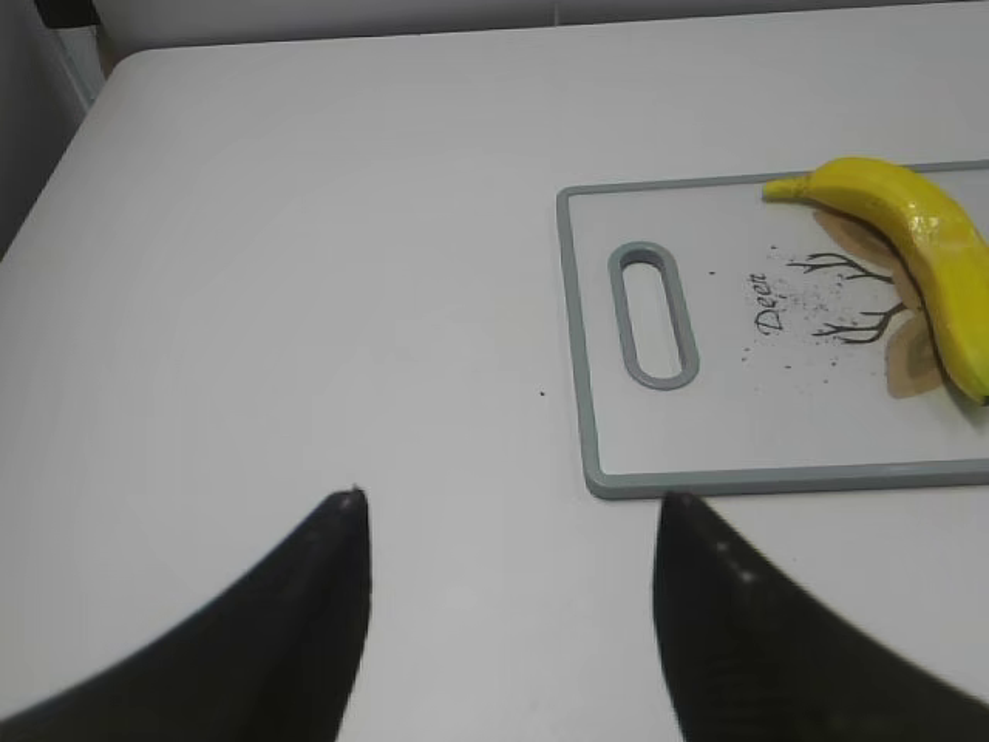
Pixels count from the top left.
How far should the jaws open to grab the handle?
A: 40 mm B: 84 mm
A: 40 mm

